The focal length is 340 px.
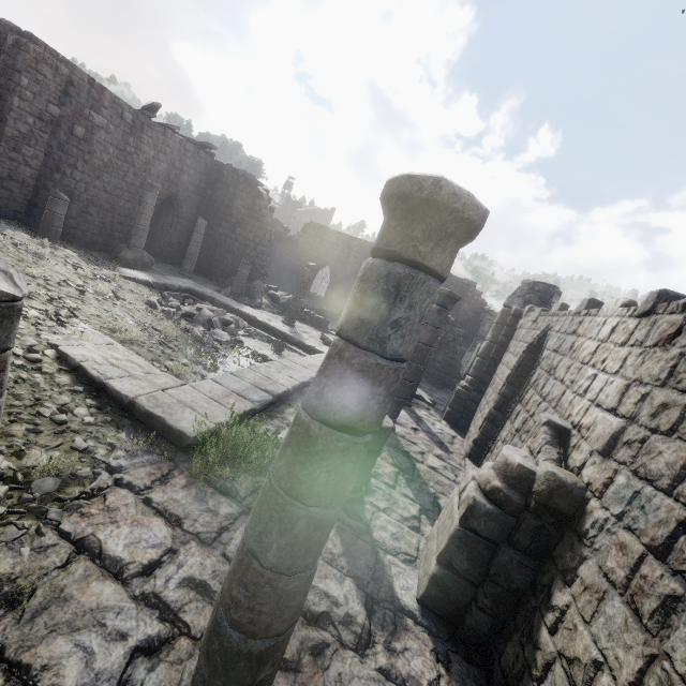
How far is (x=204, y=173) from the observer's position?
21.0 m

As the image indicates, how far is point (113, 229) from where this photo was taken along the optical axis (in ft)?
57.3

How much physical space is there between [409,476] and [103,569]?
5605 millimetres

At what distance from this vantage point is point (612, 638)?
8.25ft

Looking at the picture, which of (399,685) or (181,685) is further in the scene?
(399,685)

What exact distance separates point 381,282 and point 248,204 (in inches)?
852

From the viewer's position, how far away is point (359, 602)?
13.3 ft

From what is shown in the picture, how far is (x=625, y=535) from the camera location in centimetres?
283

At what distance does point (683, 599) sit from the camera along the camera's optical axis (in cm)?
216

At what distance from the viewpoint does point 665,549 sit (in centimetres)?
242

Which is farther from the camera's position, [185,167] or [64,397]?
[185,167]

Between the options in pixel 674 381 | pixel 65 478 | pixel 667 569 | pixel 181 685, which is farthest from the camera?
pixel 65 478

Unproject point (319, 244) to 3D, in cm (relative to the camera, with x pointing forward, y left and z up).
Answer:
(2986, 201, 854)

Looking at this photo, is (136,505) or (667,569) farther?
(136,505)

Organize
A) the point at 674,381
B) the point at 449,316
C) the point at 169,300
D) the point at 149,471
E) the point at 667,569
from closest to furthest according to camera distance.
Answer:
the point at 667,569 < the point at 674,381 < the point at 149,471 < the point at 169,300 < the point at 449,316

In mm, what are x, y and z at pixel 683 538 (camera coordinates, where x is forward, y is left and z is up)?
(2330, -2312, -1329)

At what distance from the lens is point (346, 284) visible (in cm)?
2939

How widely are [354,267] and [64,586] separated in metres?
27.7

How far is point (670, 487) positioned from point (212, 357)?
366 inches

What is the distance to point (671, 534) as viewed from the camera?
2432 millimetres

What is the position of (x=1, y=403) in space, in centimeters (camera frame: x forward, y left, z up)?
(346, 345, -61)

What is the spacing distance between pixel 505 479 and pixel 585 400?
1662mm

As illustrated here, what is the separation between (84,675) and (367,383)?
3.06 m
